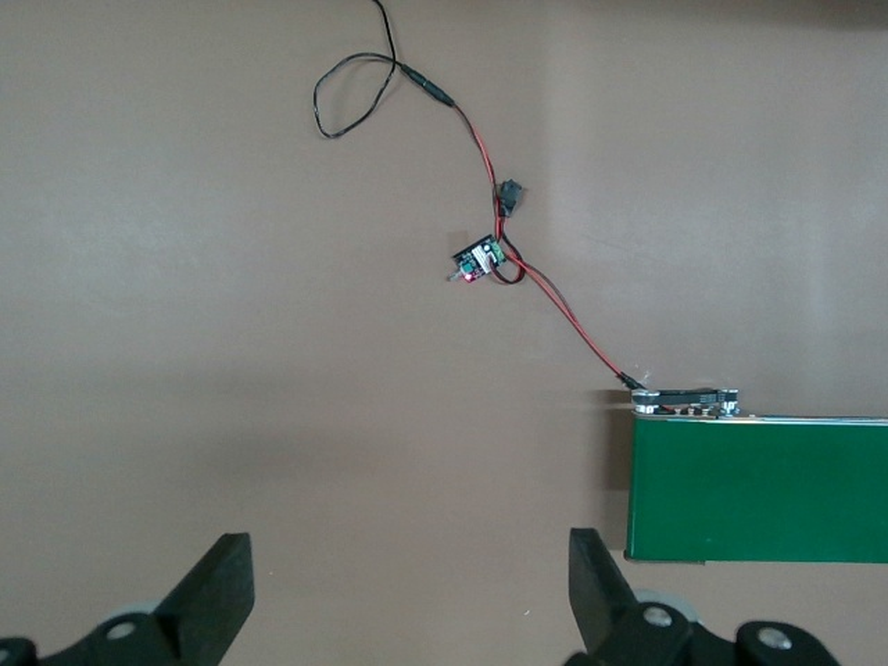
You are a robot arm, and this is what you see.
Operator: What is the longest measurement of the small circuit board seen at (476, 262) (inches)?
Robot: 2.5 in.
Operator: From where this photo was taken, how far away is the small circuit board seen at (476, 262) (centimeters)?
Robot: 59.2 cm.
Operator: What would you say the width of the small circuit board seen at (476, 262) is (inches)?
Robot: 1.4 in.
